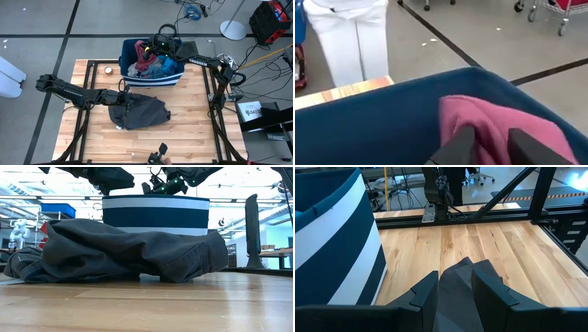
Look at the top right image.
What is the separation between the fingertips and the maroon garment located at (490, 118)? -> 8 mm.
